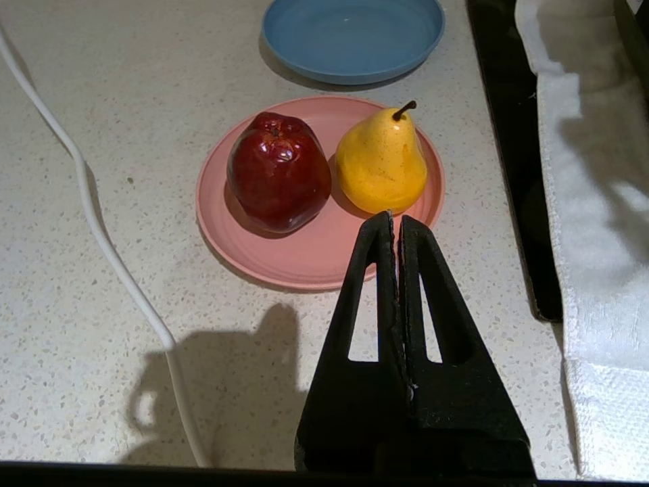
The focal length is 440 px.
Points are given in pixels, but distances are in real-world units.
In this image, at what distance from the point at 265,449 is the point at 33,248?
253 millimetres

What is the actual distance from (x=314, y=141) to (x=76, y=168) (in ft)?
0.79

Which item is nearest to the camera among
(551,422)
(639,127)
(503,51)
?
(551,422)

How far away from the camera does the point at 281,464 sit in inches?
10.67

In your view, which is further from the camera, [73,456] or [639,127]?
[639,127]

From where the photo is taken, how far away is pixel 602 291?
0.31 meters

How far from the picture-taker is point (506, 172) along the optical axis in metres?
0.38

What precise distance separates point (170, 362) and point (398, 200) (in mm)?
201

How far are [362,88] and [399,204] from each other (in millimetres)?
180

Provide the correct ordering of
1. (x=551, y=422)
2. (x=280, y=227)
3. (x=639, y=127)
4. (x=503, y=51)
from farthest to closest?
(x=503, y=51), (x=639, y=127), (x=280, y=227), (x=551, y=422)

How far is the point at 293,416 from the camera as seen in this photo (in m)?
0.29

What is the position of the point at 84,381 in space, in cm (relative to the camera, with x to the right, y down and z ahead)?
(-16.4, 9.5, 30.8)

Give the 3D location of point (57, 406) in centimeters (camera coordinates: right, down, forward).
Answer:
(-17.7, 10.8, 30.0)

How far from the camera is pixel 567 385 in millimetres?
280

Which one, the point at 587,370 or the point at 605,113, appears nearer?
the point at 587,370

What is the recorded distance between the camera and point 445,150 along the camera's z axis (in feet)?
1.33

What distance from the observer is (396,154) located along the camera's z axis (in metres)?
0.31

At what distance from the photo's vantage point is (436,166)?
0.38 m

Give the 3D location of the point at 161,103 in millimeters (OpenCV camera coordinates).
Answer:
(-165, -142, 459)

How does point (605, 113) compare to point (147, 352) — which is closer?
point (147, 352)

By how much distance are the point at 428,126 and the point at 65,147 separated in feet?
1.14

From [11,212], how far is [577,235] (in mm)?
472

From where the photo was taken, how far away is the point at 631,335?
29.2cm
